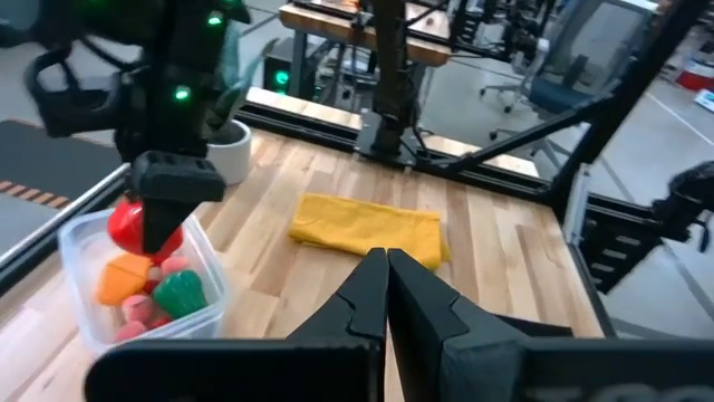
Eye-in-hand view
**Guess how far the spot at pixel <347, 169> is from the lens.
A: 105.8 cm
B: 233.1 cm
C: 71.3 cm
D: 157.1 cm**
C

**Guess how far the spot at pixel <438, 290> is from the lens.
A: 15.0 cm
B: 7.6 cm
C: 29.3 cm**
B

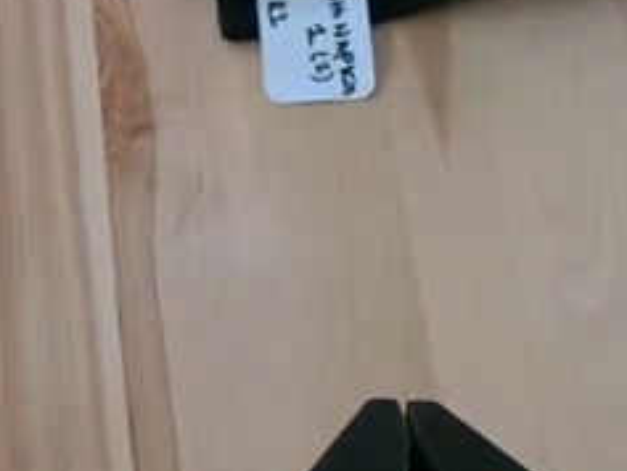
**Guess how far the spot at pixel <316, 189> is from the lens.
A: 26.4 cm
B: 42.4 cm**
A

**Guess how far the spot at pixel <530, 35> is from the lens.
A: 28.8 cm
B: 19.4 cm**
A

